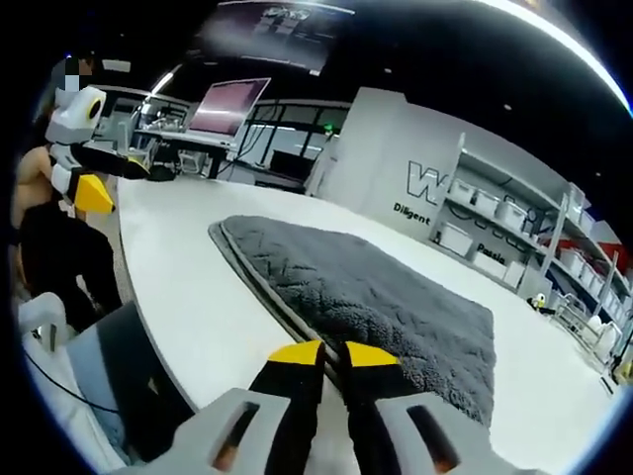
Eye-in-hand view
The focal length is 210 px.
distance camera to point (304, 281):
17.0 cm
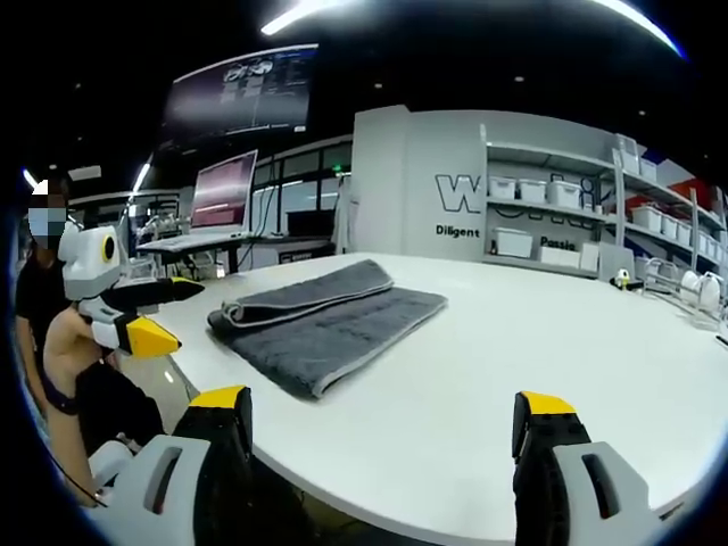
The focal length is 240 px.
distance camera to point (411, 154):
277.0 cm
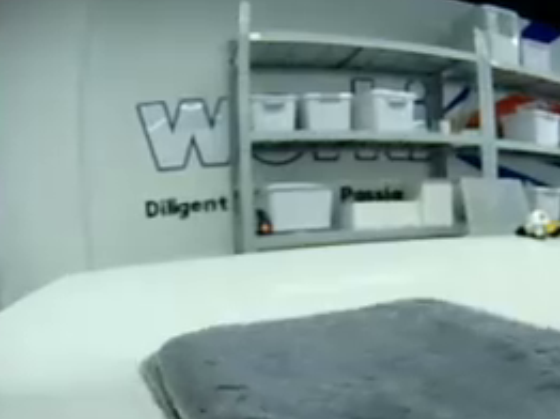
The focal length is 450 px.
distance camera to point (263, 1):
303.1 cm
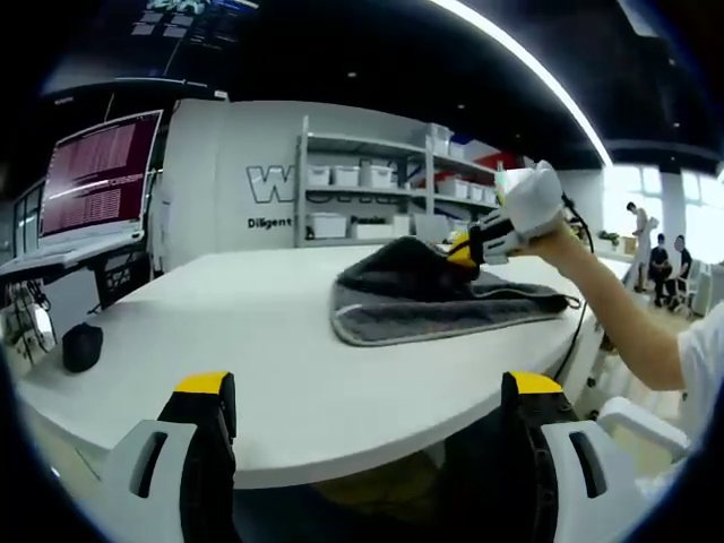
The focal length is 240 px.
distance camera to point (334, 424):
12.9 cm
